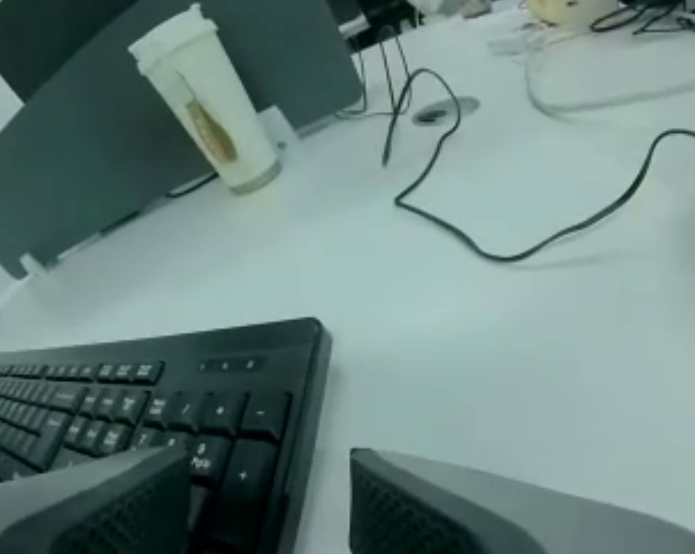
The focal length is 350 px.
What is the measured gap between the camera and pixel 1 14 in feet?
1.067

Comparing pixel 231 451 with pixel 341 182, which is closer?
pixel 231 451

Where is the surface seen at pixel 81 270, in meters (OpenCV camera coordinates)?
(-0.400, -0.011, 0.433)

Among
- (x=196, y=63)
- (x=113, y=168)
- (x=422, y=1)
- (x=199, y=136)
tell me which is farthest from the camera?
(x=422, y=1)

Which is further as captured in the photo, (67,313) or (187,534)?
(67,313)

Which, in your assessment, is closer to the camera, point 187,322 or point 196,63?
point 187,322

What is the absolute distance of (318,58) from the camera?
1.224ft

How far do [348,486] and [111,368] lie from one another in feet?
0.399

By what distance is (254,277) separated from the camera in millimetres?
238

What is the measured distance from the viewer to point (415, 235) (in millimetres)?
206

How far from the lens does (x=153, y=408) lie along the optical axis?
126 millimetres

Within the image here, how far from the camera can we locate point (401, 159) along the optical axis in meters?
0.287

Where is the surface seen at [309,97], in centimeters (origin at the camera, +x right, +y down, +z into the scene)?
(-4.1, -22.4, 40.5)

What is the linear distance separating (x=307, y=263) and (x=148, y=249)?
0.838 ft

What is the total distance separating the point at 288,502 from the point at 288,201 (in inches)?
9.98

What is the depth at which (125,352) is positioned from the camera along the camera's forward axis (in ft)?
0.486

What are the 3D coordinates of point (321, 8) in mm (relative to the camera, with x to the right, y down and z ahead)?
(-18, -302, 335)

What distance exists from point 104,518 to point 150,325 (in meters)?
0.212

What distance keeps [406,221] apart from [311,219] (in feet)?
0.269

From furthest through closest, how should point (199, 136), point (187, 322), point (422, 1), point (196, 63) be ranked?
point (422, 1), point (199, 136), point (196, 63), point (187, 322)

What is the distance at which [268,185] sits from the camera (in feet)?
1.192

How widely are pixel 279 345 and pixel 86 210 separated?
548 millimetres

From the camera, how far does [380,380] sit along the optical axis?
144 millimetres
